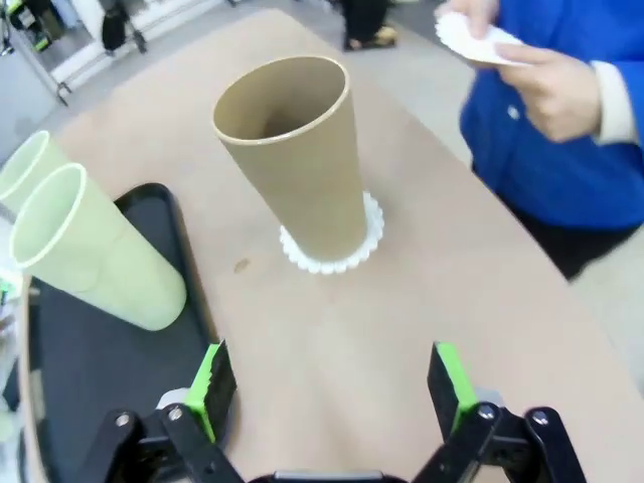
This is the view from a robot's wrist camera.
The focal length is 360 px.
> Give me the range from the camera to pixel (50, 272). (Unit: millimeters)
190 millimeters
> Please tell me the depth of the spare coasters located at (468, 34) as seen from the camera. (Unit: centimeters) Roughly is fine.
27 centimeters
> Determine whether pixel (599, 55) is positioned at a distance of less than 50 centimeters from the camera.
Yes
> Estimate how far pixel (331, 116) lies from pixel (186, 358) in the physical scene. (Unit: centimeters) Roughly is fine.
24 centimeters
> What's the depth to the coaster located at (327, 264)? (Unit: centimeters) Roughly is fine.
31 centimeters
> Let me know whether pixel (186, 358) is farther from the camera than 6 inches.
Yes
